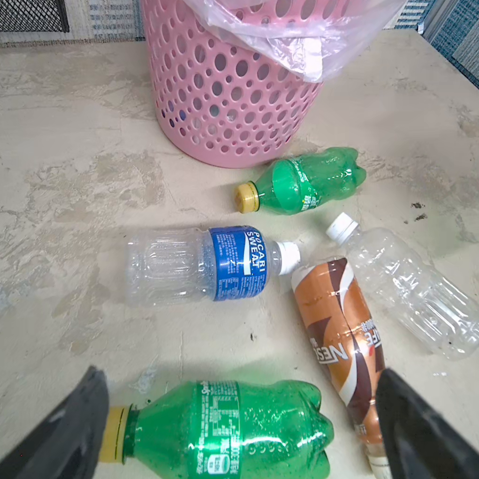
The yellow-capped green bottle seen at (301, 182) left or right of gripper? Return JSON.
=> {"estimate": "right"}
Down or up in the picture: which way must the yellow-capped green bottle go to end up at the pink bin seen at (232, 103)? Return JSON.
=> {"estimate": "up"}
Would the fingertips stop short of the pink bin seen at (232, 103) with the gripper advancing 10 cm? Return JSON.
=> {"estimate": true}
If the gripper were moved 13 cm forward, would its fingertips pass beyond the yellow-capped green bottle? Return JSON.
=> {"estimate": false}
